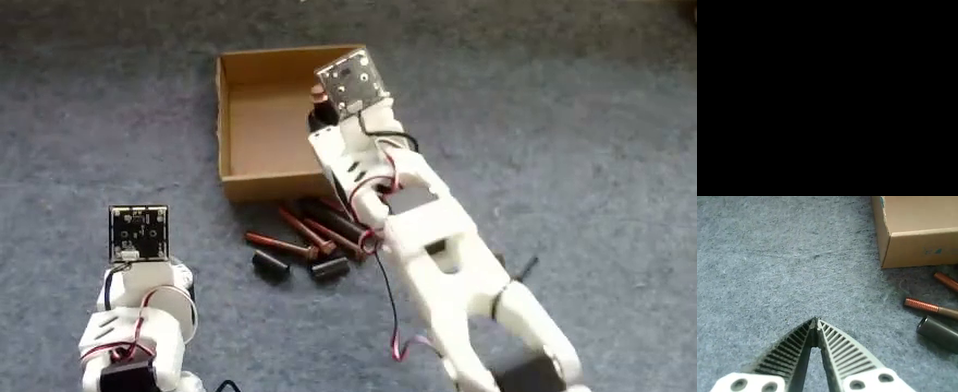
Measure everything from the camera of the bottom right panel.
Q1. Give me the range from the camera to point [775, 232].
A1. 23.7 cm

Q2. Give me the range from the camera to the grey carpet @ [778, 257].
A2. 22.0 cm

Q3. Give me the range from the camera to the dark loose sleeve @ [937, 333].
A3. 14.9 cm

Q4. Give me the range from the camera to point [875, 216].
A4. 20.6 cm

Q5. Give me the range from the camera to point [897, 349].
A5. 16.1 cm

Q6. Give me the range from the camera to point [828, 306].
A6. 18.6 cm

